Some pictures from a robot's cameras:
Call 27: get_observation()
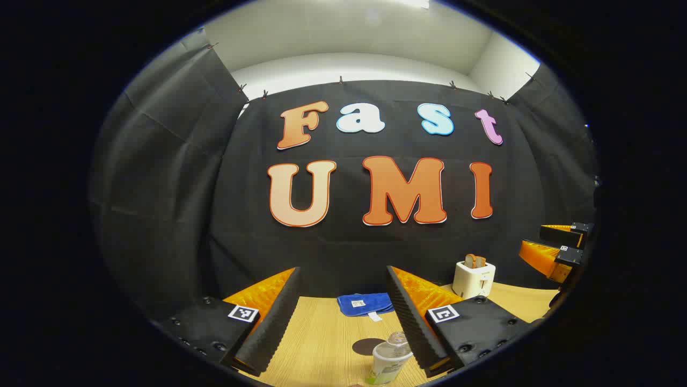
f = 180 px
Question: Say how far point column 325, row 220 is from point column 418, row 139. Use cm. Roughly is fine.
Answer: ~57 cm

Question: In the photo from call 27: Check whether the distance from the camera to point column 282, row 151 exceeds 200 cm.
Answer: no

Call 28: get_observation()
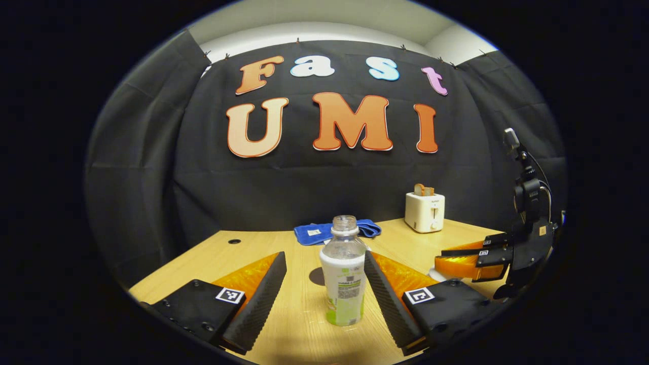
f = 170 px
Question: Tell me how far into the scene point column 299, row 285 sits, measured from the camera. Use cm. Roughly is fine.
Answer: ~29 cm

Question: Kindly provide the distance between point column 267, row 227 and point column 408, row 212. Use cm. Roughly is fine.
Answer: ~63 cm

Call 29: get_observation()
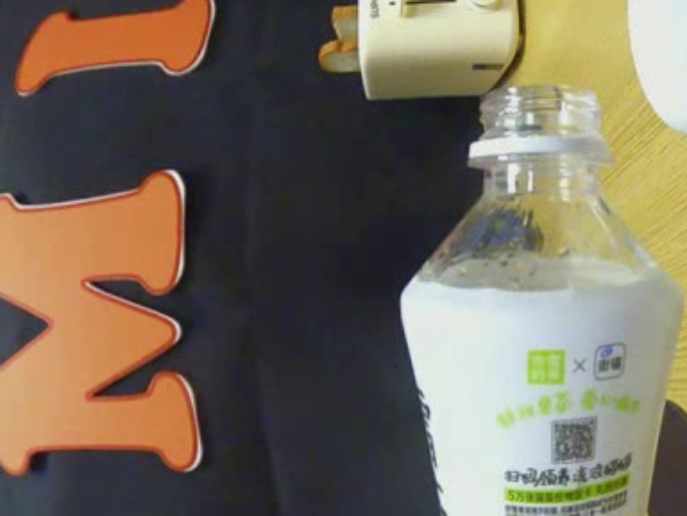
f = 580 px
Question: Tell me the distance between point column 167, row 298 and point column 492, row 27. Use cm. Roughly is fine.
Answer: ~44 cm

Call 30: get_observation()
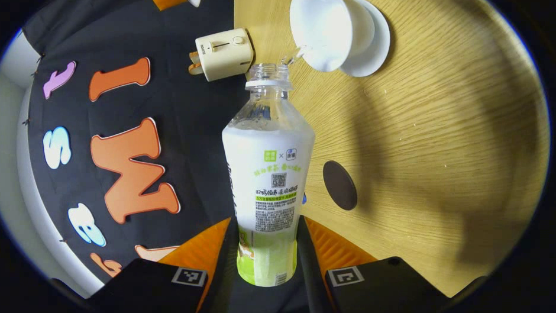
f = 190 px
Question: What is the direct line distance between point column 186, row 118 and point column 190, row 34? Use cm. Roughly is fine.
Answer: ~44 cm

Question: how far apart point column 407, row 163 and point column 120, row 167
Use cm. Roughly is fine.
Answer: ~70 cm

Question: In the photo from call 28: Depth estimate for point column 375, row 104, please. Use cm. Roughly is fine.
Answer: ~61 cm

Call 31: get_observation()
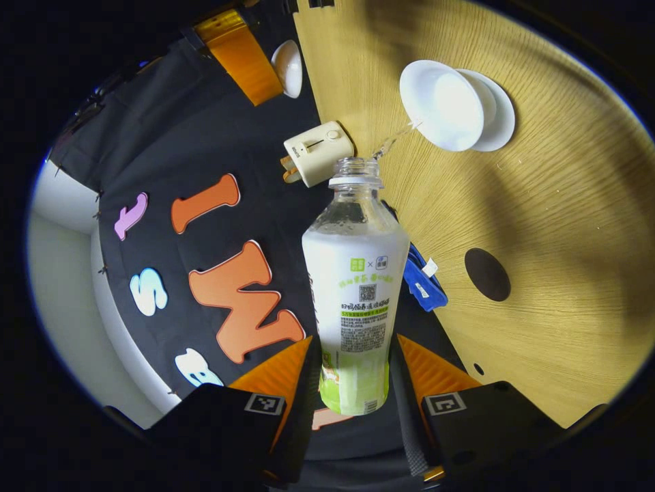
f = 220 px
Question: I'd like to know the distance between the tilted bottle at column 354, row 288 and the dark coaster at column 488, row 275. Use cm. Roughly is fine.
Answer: ~23 cm

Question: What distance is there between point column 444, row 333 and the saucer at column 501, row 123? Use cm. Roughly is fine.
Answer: ~64 cm

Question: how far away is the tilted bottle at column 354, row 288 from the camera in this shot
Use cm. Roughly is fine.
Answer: ~9 cm

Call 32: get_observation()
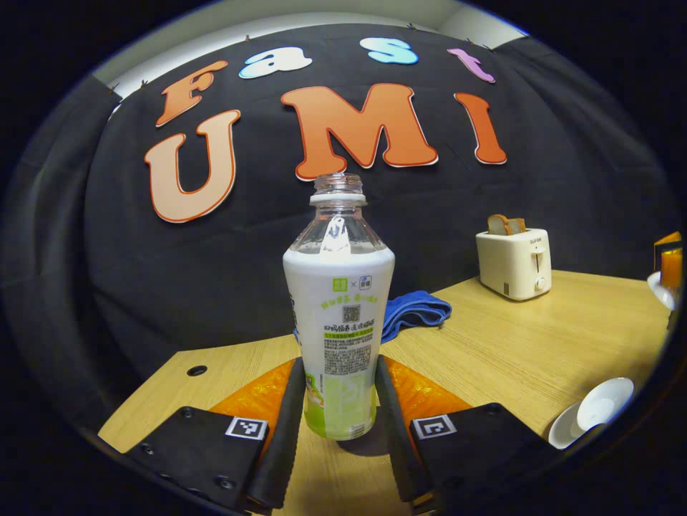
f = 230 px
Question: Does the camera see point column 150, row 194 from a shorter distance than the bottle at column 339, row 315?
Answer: no

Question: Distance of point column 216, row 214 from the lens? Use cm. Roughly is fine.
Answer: ~43 cm

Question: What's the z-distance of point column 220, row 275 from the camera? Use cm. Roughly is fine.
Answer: ~45 cm

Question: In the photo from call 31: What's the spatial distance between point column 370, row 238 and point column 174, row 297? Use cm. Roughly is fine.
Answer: ~82 cm

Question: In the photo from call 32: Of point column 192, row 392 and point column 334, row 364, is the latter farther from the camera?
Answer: no

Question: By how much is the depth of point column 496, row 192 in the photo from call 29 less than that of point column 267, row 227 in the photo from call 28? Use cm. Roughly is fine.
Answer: 56 cm

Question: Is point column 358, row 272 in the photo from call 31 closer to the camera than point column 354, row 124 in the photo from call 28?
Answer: yes

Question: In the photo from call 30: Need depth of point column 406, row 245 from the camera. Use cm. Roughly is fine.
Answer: ~14 cm

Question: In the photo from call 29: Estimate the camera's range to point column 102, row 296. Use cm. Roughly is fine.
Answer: ~60 cm

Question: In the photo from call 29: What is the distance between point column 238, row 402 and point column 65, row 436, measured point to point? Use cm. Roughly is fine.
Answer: ~23 cm

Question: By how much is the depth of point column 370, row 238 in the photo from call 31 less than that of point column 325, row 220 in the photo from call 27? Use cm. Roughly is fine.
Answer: 54 cm

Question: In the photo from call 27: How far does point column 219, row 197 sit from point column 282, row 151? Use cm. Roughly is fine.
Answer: ~41 cm

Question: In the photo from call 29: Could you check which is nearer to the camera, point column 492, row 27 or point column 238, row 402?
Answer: point column 492, row 27

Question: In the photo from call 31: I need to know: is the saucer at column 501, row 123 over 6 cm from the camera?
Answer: yes

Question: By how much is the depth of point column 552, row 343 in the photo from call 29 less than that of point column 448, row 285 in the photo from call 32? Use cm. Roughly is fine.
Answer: 49 cm

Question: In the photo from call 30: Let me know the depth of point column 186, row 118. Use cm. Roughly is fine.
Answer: ~54 cm

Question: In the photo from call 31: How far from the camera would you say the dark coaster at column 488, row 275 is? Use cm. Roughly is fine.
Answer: ~22 cm

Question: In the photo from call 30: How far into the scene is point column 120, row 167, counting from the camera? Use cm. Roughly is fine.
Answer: ~46 cm

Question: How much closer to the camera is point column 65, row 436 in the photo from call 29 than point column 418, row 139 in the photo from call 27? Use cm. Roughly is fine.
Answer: 10 cm

